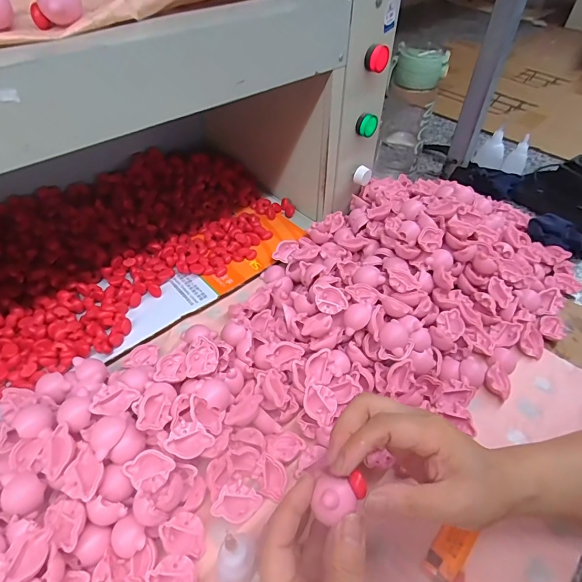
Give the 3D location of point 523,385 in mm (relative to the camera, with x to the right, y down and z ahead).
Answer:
(233, 94, 403)

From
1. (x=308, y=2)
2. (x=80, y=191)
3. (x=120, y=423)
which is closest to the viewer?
(x=120, y=423)

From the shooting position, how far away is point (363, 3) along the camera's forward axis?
0.38 meters

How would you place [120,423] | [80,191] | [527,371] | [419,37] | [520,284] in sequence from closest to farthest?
[120,423] → [527,371] → [520,284] → [80,191] → [419,37]

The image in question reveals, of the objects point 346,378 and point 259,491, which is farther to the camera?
point 346,378

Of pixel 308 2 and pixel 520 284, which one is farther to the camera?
pixel 520 284

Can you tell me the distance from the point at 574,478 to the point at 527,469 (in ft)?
0.13

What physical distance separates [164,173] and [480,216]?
1.482ft

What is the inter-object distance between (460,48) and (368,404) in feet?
3.85

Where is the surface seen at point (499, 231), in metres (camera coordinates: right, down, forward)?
(0.256, -0.074, 0.484)

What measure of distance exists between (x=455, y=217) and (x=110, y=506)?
44.1 centimetres

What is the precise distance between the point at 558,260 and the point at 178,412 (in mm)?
479

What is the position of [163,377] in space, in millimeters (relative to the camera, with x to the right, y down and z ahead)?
(-112, 75, 351)

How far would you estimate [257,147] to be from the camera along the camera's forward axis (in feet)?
2.02

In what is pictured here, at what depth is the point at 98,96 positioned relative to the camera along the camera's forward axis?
0.886 ft

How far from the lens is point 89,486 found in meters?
0.29

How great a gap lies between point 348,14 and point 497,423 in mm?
415

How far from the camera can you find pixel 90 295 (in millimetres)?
439

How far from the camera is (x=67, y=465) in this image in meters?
0.30

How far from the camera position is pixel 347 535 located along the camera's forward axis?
23.4 centimetres

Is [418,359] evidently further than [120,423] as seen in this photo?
Yes

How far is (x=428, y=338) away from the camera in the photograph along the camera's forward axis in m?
0.40

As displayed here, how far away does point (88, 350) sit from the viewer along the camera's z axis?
1.282 feet
